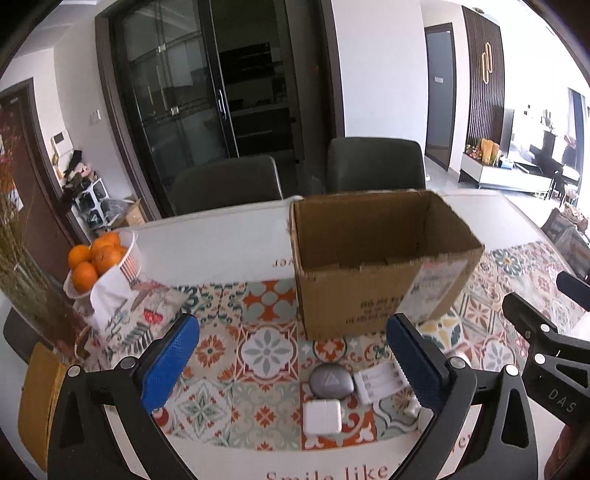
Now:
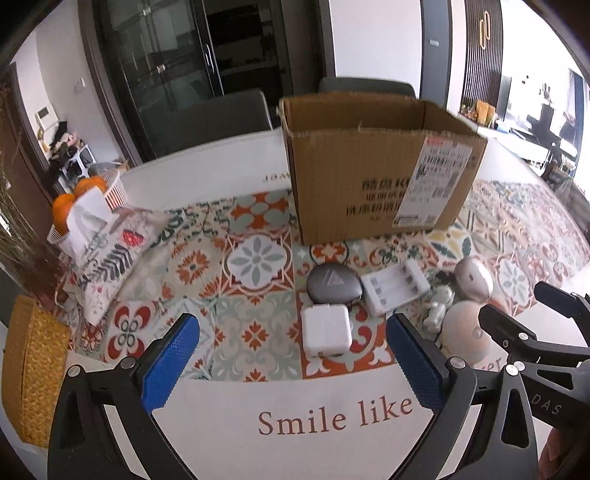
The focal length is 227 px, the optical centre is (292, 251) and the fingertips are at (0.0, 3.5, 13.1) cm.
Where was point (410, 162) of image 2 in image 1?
[406, 285]
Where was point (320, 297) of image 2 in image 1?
[319, 392]
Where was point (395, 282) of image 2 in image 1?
[383, 376]
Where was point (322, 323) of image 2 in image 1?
[319, 415]
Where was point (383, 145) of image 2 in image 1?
[381, 278]
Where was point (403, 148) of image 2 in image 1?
[399, 277]
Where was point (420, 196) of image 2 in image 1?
[413, 304]
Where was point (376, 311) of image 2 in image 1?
[364, 402]
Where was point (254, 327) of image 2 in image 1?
[264, 410]
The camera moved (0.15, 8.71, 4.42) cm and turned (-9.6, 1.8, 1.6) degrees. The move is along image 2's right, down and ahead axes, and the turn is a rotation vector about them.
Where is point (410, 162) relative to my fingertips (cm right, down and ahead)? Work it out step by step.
Same point in image 1: (406, 285)
Lens distortion: too large to triangulate
Estimated depth ≈ 20.3 cm
Right of the camera ≈ 12.5 cm
Down from the camera ≈ -9.3 cm
From the fingertips = (right, down, depth) - fingertips = (12.5, -9.3, 20.3) - (0.0, 3.5, 13.1) = (12.5, -12.8, 7.2) cm
Between the fingers? no
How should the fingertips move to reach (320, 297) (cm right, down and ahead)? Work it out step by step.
Same point in image 1: (319, 392)
Lens distortion: too large to triangulate
Estimated depth ≈ 22.5 cm
Right of the camera = (x - centre x) * depth / focal length = (320 - 292) * 22.5 / 227 = 2.8 cm
Down from the camera = (y - centre y) * depth / focal length = (297 - 251) * 22.5 / 227 = 4.6 cm
From the fingertips = (right, down, depth) - fingertips = (2.8, 4.6, 22.5) - (0.0, 3.5, 13.1) = (2.8, 1.1, 9.4) cm
Between the fingers? no
